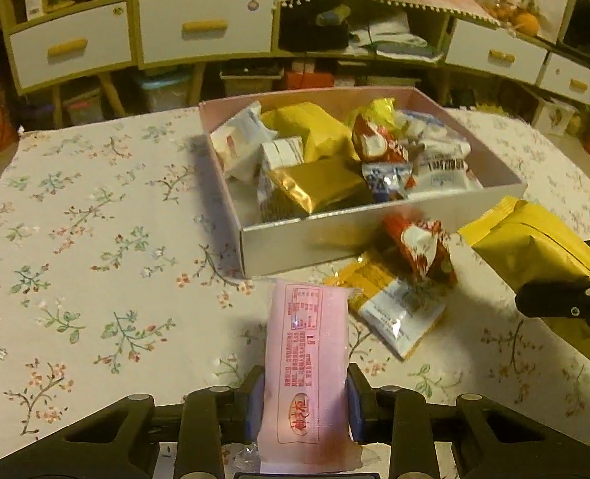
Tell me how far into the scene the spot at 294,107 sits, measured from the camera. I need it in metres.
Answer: That's 0.335 m.
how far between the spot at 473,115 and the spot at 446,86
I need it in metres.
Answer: approx 0.805 m
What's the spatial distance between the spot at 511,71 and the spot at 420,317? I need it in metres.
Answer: Approximately 1.325 m.
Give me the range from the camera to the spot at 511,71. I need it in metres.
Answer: 1.103 m, roughly.
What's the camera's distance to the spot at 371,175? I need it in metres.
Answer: About 0.274 m.
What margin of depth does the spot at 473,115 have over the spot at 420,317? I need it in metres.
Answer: Looks like 0.270 m.
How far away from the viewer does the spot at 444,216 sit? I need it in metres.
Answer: The camera is 0.271 m from the spot at 444,216.
